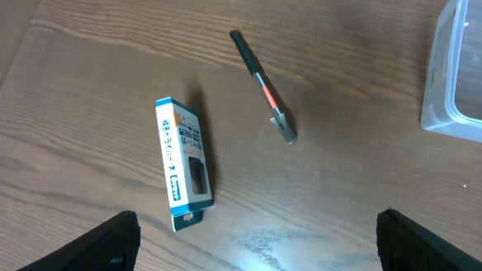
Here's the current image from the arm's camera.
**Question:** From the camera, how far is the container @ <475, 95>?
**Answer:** around 0.333 meters

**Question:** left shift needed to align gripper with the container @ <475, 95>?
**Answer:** no

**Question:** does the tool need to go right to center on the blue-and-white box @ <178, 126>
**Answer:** no

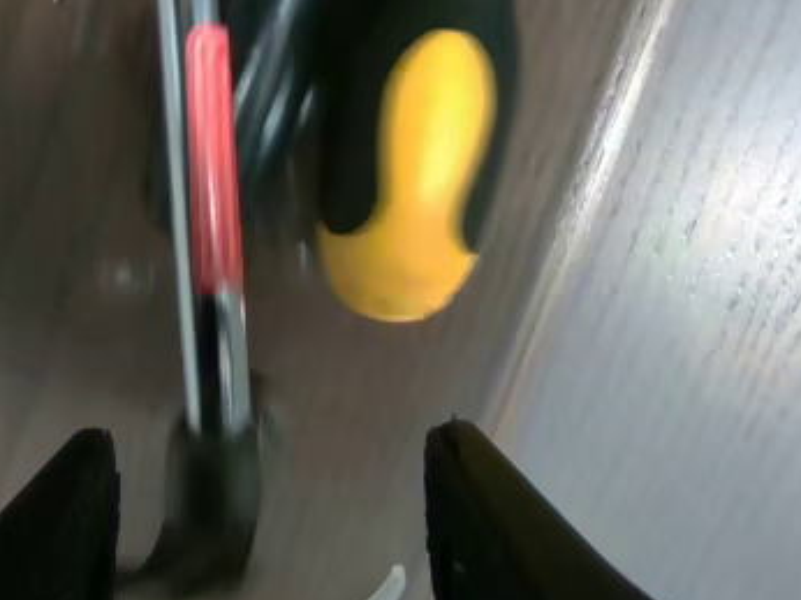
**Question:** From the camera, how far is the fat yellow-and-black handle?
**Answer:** around 0.105 meters

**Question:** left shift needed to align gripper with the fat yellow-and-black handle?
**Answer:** no

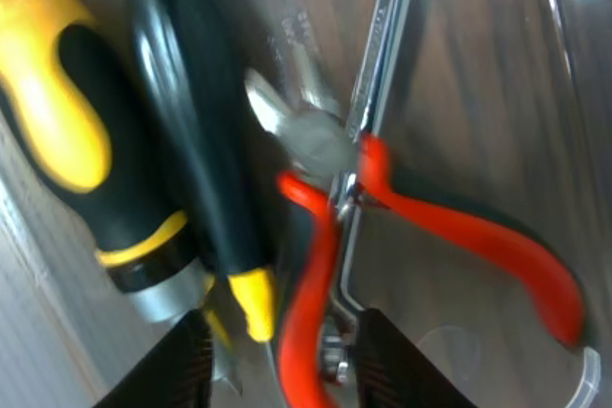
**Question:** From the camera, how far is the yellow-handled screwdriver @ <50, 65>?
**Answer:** around 0.095 meters

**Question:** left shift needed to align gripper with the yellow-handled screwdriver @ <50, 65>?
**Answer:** yes

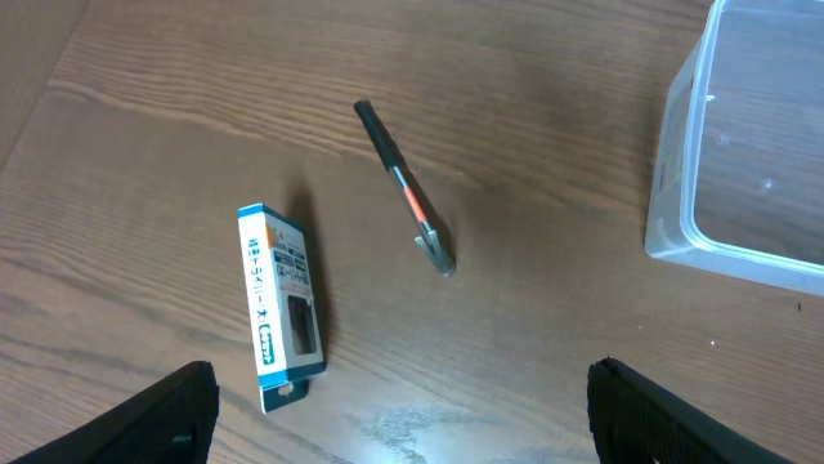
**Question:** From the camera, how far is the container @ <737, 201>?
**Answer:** around 0.342 meters

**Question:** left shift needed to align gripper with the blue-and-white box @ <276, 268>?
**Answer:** yes

